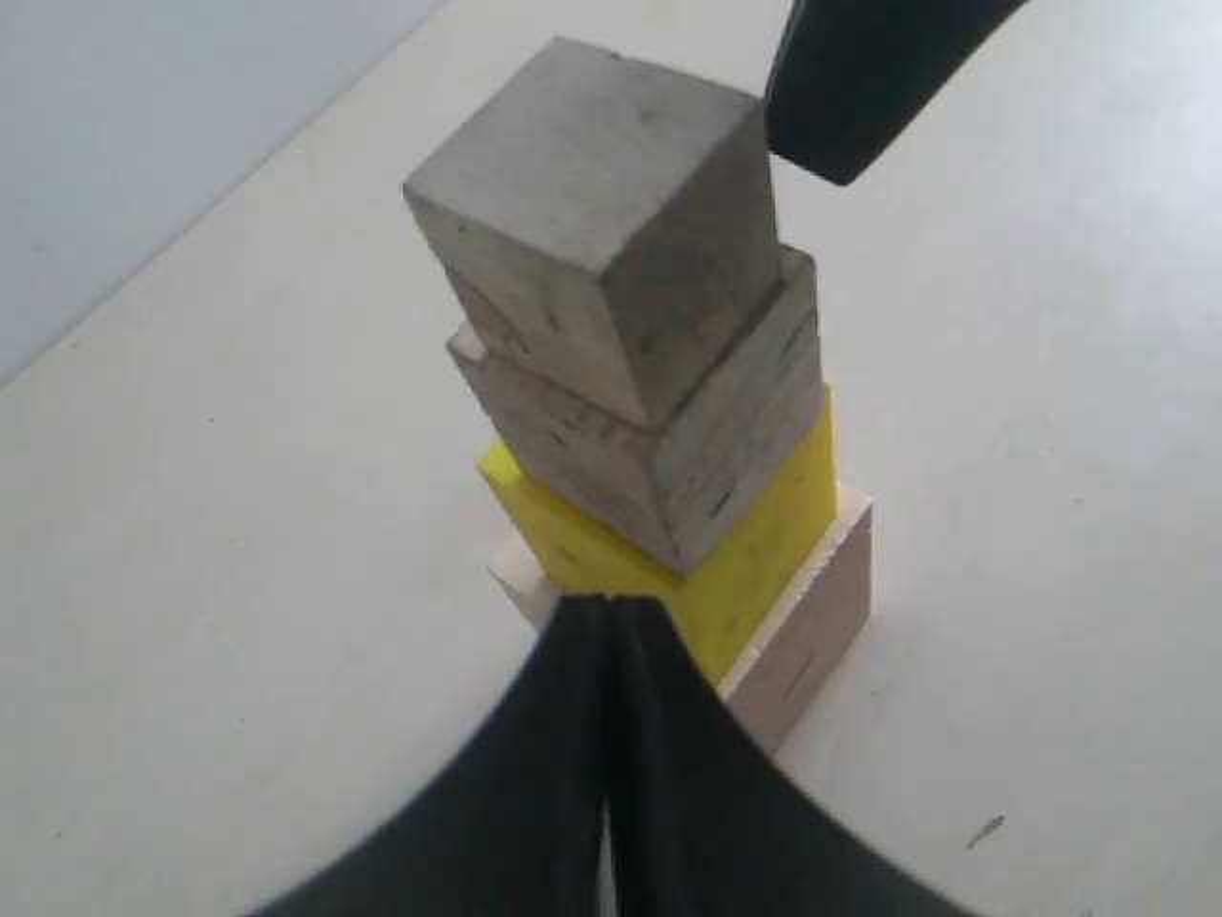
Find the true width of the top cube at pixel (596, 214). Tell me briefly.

About 5.4 cm across.

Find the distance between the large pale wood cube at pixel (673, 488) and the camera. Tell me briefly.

Approximately 16.8 cm.

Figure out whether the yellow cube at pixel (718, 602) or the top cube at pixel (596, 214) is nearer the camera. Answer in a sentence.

The top cube sits closer.

